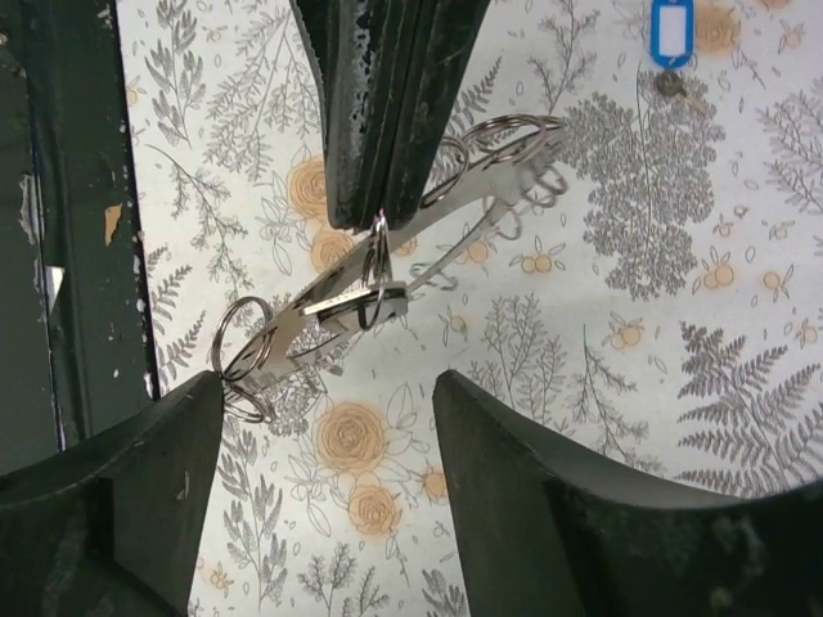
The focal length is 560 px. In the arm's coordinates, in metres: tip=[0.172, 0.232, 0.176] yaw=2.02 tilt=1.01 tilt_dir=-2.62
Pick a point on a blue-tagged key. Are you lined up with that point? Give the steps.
Blue-tagged key: at (675, 58)
Where the gripper would land if it went straight down: (365, 384)
Error right in the picture ≈ 0.178 m
Error up in the picture ≈ 0.182 m
Picture right, in the arm's axes = (cos(yaw), sin(yaw)) = (cos(2.02), sin(2.02)) = (-0.434, 0.901)
Picture up, in the arm's axes = (-sin(yaw), cos(yaw)) = (-0.901, -0.434)
Move = error right × picture right + error up × picture up = 0.178 × (-0.434, 0.901) + 0.182 × (-0.901, -0.434) = (-0.241, 0.081) m
Goal = tip + move = (0.172, 0.232) + (-0.241, 0.081) = (-0.069, 0.313) m
Distance to move = √((-0.241)² + 0.081²) = 0.254 m
Lined up (within 0.02 m)? 0.254 ≥ 0.02, so no
